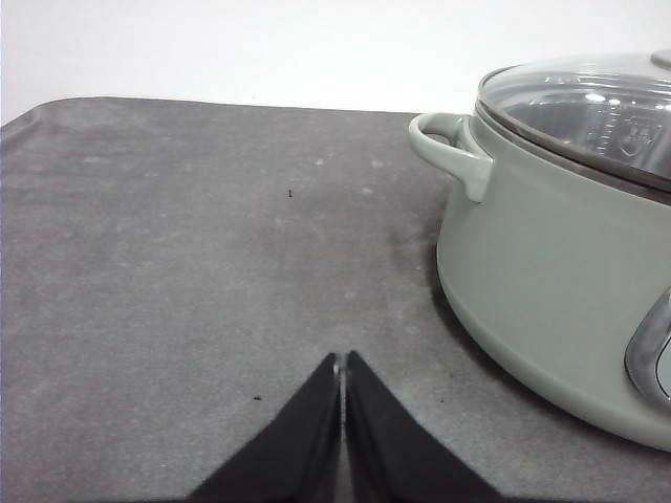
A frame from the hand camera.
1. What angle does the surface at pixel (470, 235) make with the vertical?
0 deg.
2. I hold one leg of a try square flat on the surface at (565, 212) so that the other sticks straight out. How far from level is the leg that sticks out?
5 deg.
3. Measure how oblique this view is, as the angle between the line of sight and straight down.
57 deg.
